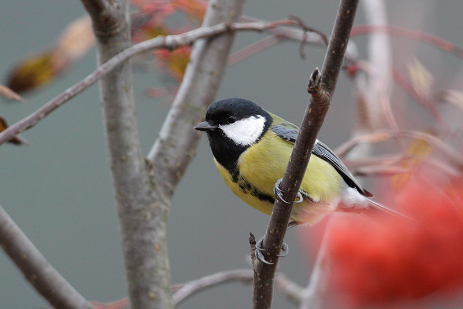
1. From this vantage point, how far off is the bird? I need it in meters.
0.329 m
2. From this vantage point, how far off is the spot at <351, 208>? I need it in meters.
0.360 m
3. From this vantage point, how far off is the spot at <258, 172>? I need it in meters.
0.326 m
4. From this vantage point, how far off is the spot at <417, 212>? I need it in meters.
0.266 m
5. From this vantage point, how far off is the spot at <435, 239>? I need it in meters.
0.255 m
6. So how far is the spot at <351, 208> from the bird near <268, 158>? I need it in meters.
0.060 m
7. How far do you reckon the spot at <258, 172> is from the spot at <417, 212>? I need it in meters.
0.085 m
